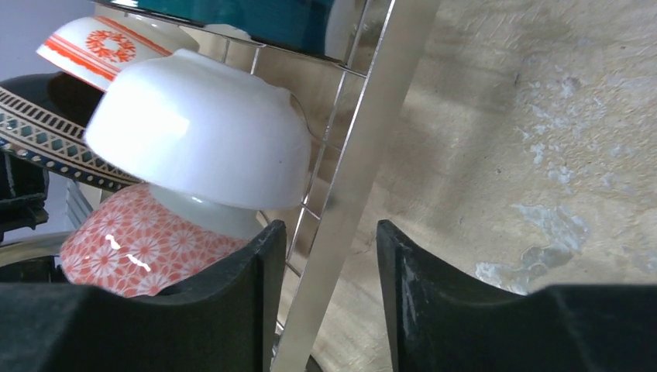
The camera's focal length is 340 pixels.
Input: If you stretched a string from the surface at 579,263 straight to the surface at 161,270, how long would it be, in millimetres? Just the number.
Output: 185
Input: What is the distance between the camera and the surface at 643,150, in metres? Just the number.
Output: 0.134
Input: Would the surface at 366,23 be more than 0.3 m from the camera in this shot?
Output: no
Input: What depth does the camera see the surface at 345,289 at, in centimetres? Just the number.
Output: 23.4
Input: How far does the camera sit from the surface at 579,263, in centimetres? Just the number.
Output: 14.8
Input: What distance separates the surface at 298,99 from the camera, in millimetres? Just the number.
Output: 261
